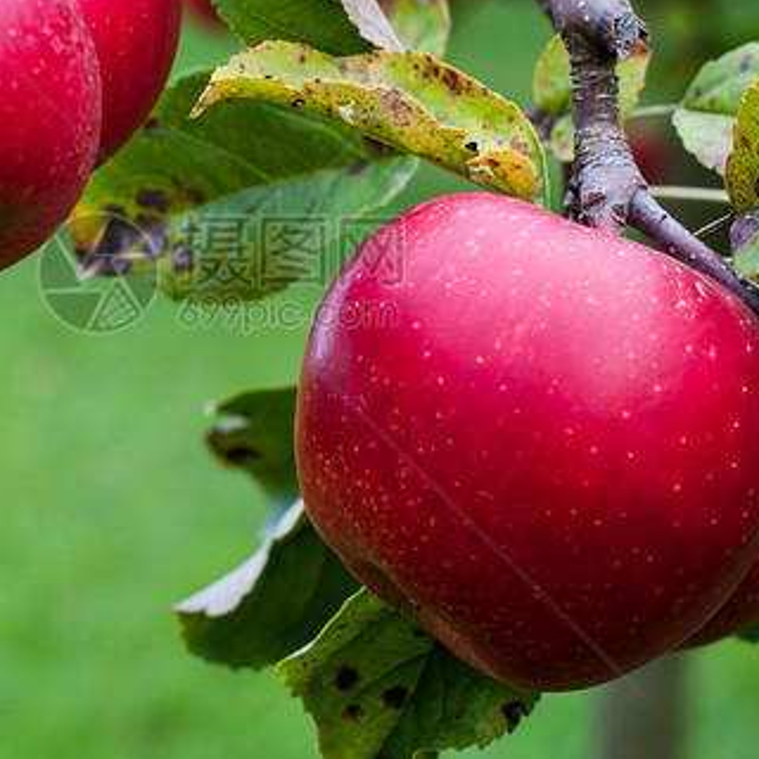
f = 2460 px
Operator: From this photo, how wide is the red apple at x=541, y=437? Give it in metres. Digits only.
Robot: 0.075
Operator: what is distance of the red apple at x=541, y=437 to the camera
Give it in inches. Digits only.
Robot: 14.2
